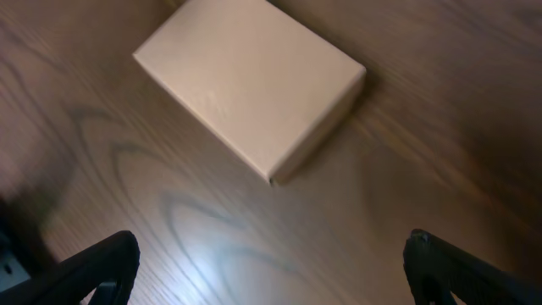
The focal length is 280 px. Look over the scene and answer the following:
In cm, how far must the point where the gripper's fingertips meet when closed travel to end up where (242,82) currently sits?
19.6

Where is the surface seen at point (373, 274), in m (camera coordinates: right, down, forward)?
(0.115, 0.135, 0.300)

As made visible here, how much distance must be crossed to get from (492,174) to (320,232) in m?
0.204

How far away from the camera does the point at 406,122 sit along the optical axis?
0.333 metres

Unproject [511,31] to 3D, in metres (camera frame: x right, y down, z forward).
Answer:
(0.304, -0.150, 0.342)

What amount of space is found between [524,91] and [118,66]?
0.540 m

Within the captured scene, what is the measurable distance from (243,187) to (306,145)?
0.379ft

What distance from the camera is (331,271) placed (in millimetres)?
306

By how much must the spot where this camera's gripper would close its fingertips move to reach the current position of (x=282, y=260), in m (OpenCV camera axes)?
(0.016, 0.091, 0.221)

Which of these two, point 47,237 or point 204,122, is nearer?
point 204,122

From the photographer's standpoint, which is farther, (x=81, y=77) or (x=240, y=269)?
(x=81, y=77)

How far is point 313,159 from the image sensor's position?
1.110ft

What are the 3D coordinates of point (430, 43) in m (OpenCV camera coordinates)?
(0.210, -0.139, 0.352)

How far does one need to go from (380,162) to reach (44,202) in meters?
0.451

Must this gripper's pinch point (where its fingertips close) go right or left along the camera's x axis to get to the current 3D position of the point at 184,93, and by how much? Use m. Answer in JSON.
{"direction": "left", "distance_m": 0.082}

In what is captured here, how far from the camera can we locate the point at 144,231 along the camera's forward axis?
1.139 ft

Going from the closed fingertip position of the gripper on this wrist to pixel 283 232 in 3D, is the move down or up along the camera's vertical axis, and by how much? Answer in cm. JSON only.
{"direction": "down", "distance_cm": 6.1}

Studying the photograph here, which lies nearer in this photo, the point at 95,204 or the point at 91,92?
the point at 95,204

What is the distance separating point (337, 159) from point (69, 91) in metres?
0.408

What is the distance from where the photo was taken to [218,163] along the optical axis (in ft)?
1.163

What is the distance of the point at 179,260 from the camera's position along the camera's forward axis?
33.3 cm

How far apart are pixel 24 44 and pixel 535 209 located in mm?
745

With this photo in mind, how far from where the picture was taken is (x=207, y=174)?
1.158ft

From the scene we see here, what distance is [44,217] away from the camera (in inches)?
14.64

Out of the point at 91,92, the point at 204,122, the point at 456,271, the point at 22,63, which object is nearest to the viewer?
the point at 456,271

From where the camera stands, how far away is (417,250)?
0.286ft

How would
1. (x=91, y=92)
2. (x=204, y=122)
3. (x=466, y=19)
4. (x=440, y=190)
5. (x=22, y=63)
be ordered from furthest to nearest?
(x=22, y=63)
(x=91, y=92)
(x=466, y=19)
(x=440, y=190)
(x=204, y=122)
